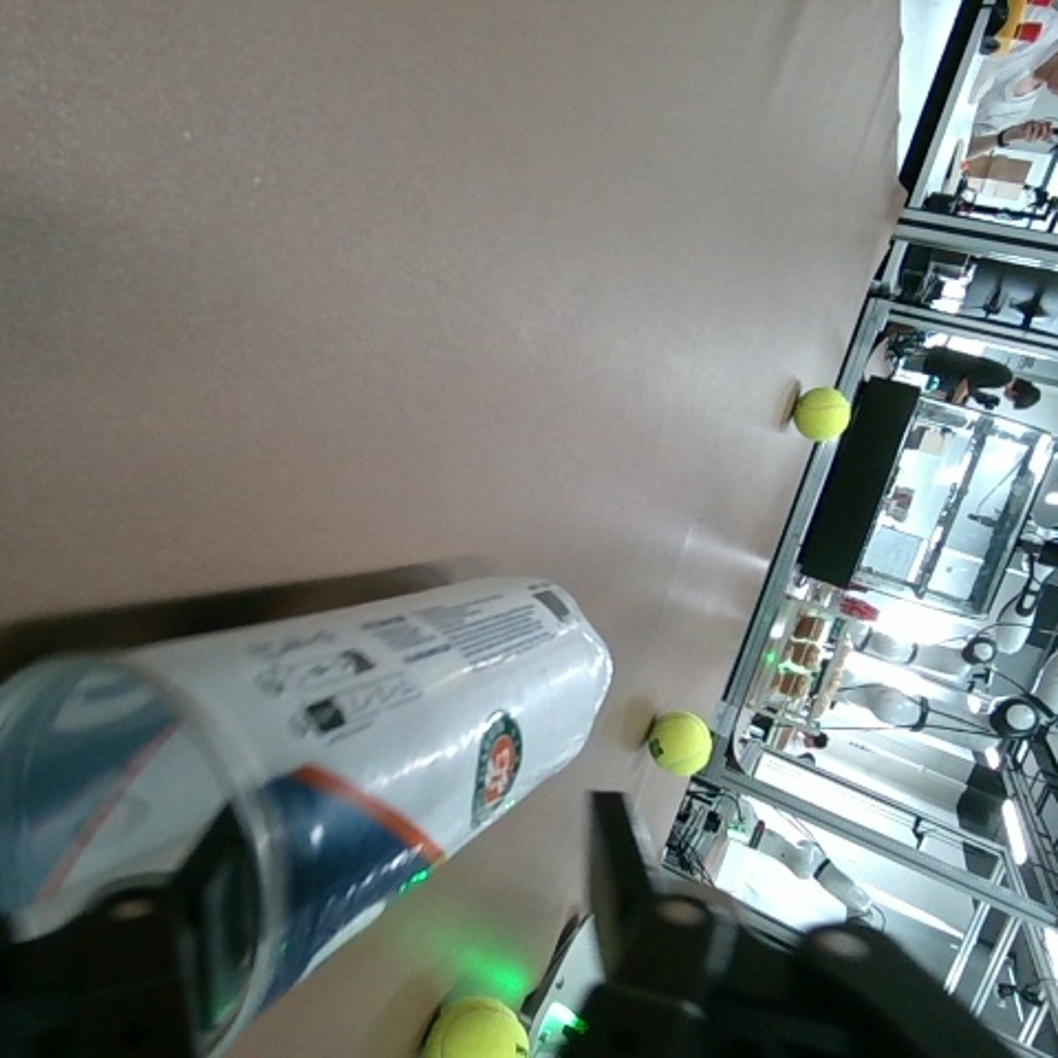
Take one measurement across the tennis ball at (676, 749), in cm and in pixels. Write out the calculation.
Physical span ≈ 6.6 cm
Edge pixels: (666, 770), (694, 715)
Span in pixels = √((694 - 666)² + (770 - 715)²) = 62 px
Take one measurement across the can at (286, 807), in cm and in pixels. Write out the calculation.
Physical span ≈ 7.0 cm
Edge pixels: (254, 627), (315, 963)
Span in pixels = √((315 - 254)² + (963 - 627)²) = 341 px
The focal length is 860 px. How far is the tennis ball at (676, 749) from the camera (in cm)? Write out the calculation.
Depth = focal length · physical span / span in pixels = 860 · 6.6 / 62 = 91.5 cm
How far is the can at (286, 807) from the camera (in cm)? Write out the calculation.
Depth = focal length · physical span / span in pixels = 860 · 7.0 / 341 = 17.7 cm
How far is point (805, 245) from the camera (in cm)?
77.5
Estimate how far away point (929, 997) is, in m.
0.096
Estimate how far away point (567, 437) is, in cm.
39.7
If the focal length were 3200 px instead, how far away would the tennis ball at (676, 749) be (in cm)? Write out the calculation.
Depth = focal length · physical span / span in pixels = 3200 · 6.6 / 62 = 340.6 cm
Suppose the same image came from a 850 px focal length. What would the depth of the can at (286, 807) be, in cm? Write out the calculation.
Depth = focal length · physical span / span in pixels = 850 · 7.0 / 341 = 17.4 cm
